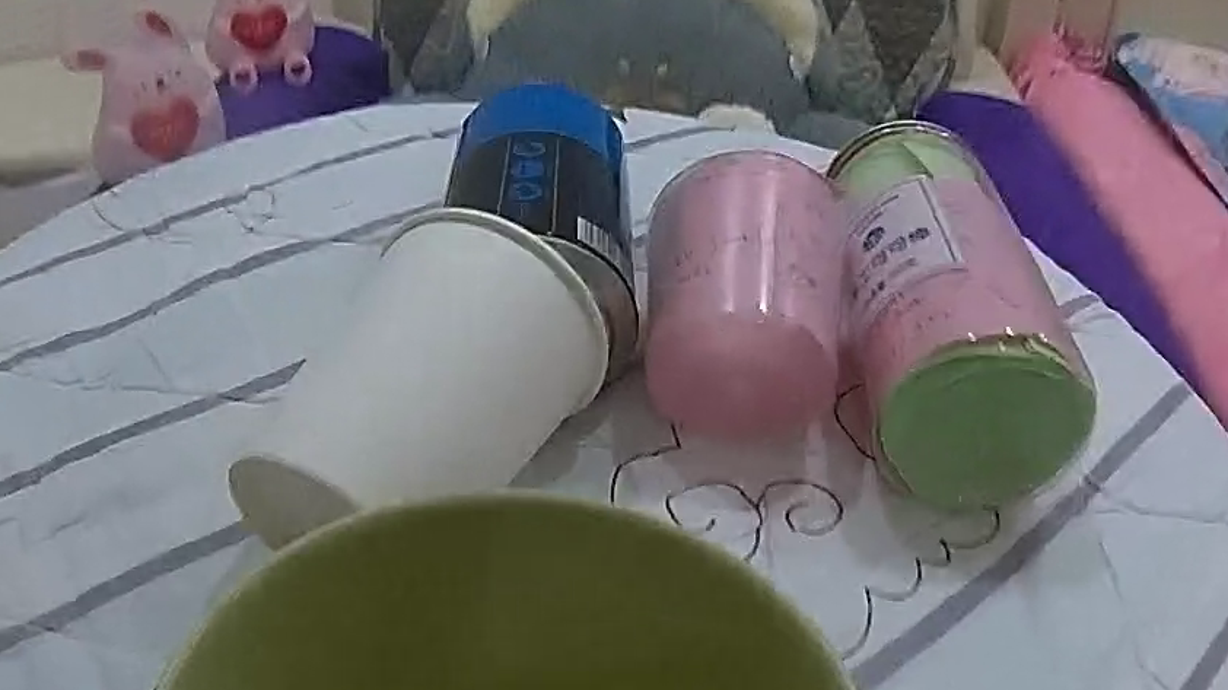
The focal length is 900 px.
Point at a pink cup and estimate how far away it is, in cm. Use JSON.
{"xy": [740, 305], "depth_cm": 23.2}
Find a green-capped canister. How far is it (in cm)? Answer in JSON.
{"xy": [958, 334], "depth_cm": 20.9}
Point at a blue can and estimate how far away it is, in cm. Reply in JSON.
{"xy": [543, 188], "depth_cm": 25.8}
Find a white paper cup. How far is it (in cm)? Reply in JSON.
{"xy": [433, 378], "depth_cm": 20.9}
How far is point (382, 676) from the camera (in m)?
0.120
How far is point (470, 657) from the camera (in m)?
0.123
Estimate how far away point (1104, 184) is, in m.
0.736
